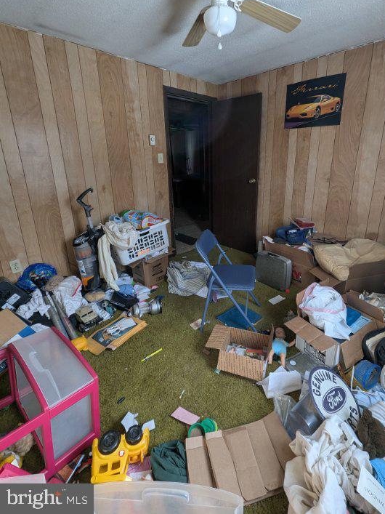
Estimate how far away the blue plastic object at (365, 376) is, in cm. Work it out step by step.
Endpoints: (365, 359), (365, 390)
True span ≈ 18.6 cm
Apparent span = 390 - 359 = 31 px
Focal length ≈ 240 px
Distance from the camera = focal length * true span / apparent span = 240 * 18.6 / 31 = 144.0 cm
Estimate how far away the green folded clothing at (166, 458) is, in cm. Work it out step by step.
Endpoints: (170, 440), (170, 482)
True span ≈ 18.5 cm
Apparent span = 482 - 440 = 42 px
Distance from the camera = focal length * true span / apparent span = 240 * 18.5 / 42 = 105.7 cm
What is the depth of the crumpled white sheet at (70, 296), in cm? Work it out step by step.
Endpoints: (62, 280), (80, 307)
True span ≈ 28.3 cm
Apparent span = sqrt((80 - 62)^2 + (307 - 280)^2) = 32 px
Distance from the camera = focal length * true span / apparent span = 240 * 28.3 / 32 = 212.2 cm
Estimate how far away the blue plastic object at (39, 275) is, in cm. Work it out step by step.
Endpoints: (22, 289), (49, 264)
True span ≈ 33.2 cm
Apparent span = sqrt((49 - 22)^2 + (289 - 264)^2) = 37 px
Distance from the camera = focal length * true span / apparent span = 240 * 33.2 / 37 = 215.4 cm
